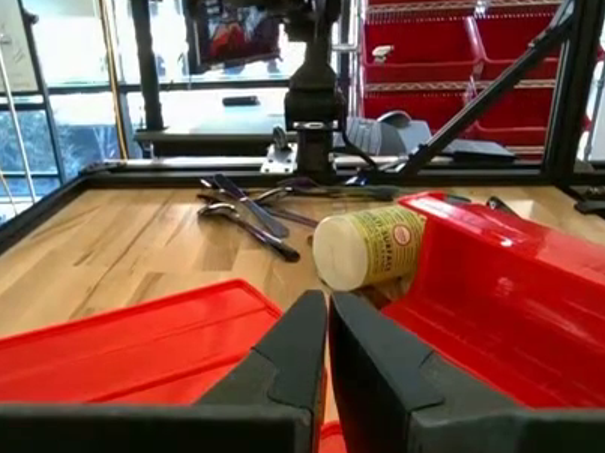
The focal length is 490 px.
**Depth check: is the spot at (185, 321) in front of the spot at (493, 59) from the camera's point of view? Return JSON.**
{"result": true}

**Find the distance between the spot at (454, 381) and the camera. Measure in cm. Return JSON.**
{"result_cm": 6.7}

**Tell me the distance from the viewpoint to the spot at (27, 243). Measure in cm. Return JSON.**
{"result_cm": 57.7}

